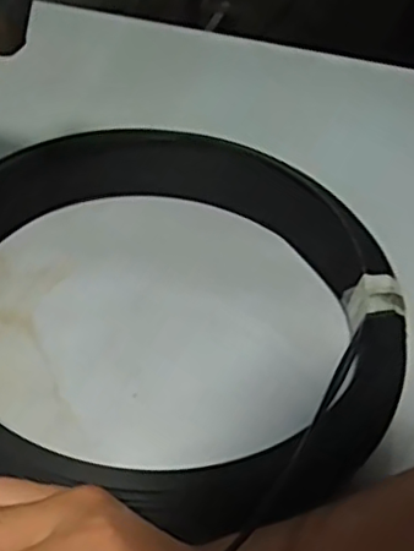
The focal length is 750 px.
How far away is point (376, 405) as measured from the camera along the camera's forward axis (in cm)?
39.5

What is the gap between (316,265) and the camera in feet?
1.68

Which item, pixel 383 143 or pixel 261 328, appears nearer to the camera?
pixel 261 328

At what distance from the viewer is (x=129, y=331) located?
465 mm

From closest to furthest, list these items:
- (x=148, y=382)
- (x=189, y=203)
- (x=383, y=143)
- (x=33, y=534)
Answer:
(x=33, y=534) → (x=148, y=382) → (x=189, y=203) → (x=383, y=143)

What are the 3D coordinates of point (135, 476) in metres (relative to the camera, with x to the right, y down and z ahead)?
(-0.034, 0.097, 0.350)

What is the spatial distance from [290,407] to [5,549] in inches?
8.49

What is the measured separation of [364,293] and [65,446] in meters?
0.20

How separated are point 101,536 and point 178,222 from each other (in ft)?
1.04

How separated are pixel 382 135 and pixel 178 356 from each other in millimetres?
299

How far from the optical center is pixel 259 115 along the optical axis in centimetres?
64.9

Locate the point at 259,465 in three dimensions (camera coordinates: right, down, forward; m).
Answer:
(0.025, 0.095, 0.366)

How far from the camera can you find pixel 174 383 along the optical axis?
0.44 meters

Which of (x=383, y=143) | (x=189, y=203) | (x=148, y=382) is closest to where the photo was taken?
(x=148, y=382)

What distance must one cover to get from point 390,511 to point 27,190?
30.2cm

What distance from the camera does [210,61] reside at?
0.68m

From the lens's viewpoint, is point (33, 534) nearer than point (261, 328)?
Yes

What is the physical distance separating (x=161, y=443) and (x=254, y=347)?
9.4 centimetres

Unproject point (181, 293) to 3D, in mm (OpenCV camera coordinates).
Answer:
(-17, 13, 496)

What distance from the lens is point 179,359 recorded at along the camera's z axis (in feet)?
1.50

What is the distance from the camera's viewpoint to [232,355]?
1.520 ft

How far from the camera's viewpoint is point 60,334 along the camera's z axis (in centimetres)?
45.9
